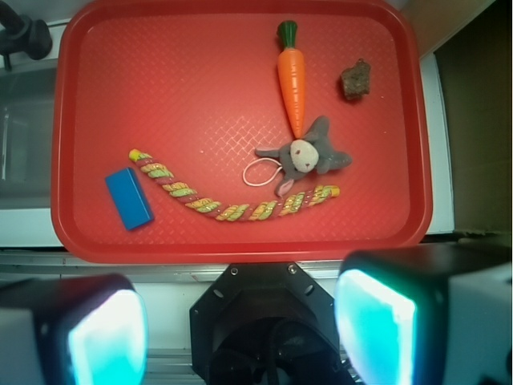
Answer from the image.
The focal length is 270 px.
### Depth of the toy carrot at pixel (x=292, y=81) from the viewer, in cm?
~27.7 cm

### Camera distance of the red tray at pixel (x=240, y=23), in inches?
~11.8 in

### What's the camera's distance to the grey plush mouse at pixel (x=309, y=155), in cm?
~25.4 cm

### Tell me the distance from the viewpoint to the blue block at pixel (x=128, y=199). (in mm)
~278 mm

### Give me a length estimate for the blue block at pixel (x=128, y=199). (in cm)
~6.3 cm

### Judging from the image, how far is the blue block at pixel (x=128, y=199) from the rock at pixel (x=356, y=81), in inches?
~10.7 in

